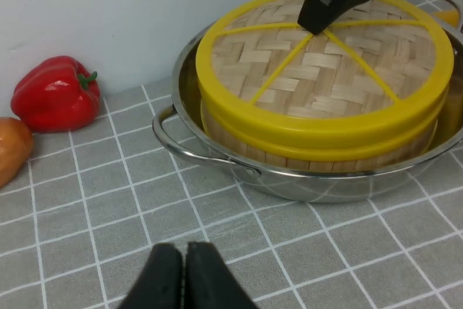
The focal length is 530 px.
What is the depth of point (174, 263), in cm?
10.2
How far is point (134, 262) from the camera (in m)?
0.440
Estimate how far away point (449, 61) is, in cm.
43.5
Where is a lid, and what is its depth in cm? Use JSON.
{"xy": [340, 88], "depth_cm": 42.3}
